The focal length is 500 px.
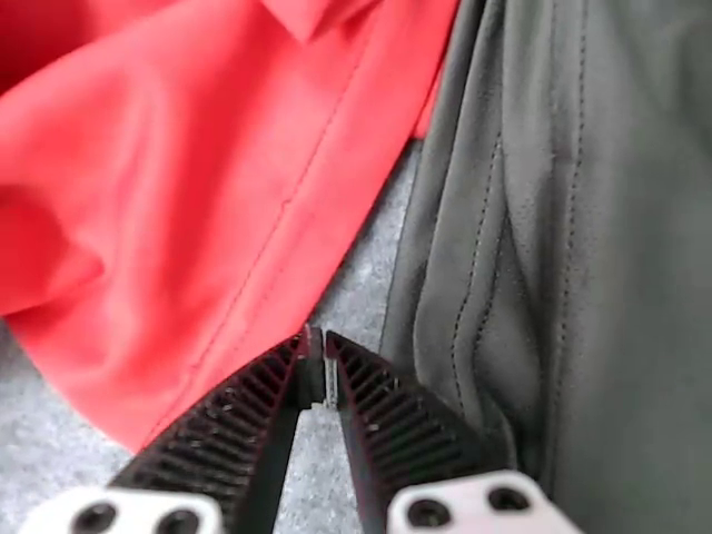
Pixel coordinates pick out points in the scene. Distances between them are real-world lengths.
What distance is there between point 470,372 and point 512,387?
0.036 ft

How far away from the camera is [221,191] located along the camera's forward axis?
112 millimetres

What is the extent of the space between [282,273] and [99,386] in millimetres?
52

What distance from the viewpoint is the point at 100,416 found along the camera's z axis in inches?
4.98

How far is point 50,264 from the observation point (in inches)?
4.79

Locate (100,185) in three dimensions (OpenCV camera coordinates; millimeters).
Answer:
(-53, -16, 111)

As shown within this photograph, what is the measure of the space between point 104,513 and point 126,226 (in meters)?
0.058

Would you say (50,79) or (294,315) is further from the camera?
(294,315)

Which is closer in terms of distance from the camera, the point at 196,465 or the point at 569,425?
the point at 196,465

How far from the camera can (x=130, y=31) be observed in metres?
0.095

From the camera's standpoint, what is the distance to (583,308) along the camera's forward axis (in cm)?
12.1

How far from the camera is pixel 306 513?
0.135 meters

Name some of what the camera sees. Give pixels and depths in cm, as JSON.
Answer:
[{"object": "red shirt", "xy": [167, 167], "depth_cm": 10.2}]

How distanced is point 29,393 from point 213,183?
8.5cm

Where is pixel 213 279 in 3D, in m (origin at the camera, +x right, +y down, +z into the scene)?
(-0.030, 0.005, 0.118)

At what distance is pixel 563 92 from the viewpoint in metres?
0.118

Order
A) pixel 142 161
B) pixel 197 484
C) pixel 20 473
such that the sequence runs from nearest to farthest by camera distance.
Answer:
pixel 197 484 → pixel 142 161 → pixel 20 473

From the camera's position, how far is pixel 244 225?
115 mm
